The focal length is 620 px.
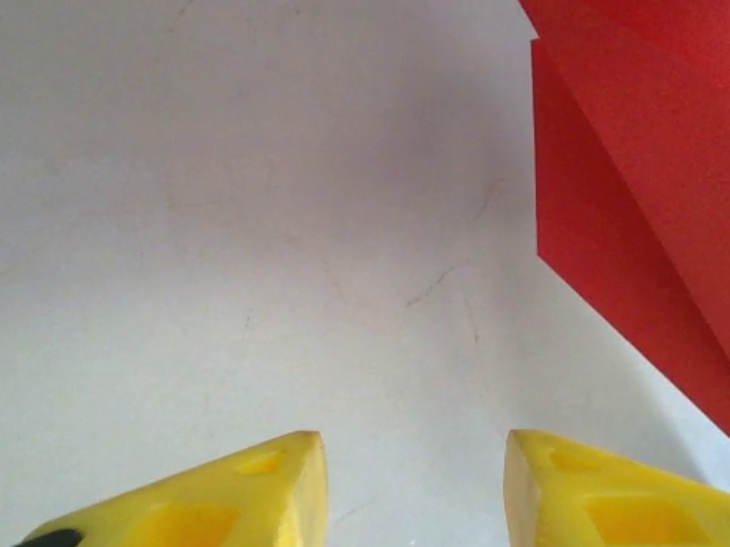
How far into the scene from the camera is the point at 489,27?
0.319m

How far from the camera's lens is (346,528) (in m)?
0.244

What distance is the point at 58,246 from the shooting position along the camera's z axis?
19.2cm

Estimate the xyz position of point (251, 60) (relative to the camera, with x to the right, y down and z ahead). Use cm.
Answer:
(-4.3, -8.2, 23.4)

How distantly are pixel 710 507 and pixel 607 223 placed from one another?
175 millimetres

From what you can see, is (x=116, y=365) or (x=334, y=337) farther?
(x=334, y=337)

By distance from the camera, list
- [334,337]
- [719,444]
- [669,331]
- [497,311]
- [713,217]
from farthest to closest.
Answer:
[719,444] > [497,311] > [334,337] > [669,331] > [713,217]

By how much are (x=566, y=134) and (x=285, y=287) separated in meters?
0.122

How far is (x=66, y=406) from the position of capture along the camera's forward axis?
7.51 inches

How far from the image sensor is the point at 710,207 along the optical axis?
0.198 meters

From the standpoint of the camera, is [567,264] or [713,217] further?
[567,264]

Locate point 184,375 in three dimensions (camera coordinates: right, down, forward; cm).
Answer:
(-6.0, 3.4, 21.2)

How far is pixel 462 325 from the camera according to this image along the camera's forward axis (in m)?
0.289

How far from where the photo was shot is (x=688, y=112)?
19.6 cm

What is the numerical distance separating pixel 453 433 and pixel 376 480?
4.5 cm

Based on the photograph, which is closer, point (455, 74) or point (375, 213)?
point (375, 213)

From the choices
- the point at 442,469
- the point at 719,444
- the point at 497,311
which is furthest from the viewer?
the point at 719,444

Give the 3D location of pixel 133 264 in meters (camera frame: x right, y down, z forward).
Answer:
(-0.075, -0.003, 0.205)

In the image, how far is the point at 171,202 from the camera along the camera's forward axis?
213 mm

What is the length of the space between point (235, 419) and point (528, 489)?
159mm

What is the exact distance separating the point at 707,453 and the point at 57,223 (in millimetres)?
423

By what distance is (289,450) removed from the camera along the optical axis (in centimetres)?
8.5

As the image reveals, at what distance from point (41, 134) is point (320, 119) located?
102 mm
